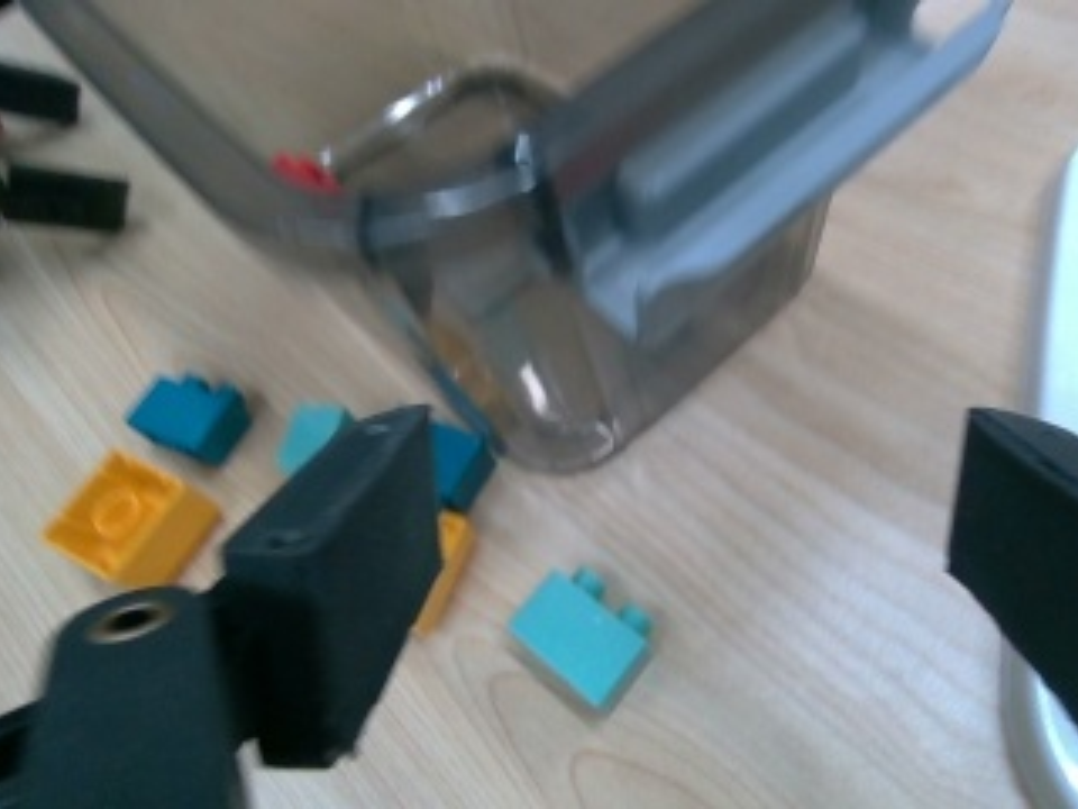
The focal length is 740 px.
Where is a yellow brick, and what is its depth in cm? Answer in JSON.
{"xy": [133, 527], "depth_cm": 20.7}
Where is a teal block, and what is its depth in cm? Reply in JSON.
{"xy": [584, 638], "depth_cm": 17.9}
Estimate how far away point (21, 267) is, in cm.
30.4
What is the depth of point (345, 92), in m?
0.312
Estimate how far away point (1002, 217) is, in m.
0.248
